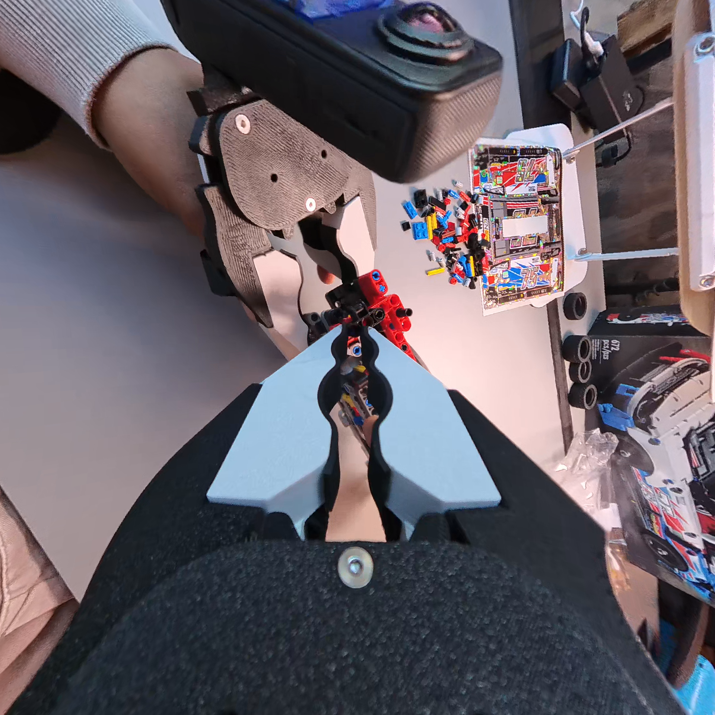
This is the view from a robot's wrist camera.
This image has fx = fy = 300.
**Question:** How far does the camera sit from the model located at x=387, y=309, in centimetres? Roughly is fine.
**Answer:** ~17 centimetres.

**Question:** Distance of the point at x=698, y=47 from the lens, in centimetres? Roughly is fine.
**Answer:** ~24 centimetres.

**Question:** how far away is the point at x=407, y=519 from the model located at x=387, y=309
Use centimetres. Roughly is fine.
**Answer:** ~12 centimetres.

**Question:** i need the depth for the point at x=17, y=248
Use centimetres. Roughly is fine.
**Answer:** ~18 centimetres.

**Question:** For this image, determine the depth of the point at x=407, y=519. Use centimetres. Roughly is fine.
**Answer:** ~7 centimetres.

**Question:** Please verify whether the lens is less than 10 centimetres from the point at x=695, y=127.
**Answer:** Nope.

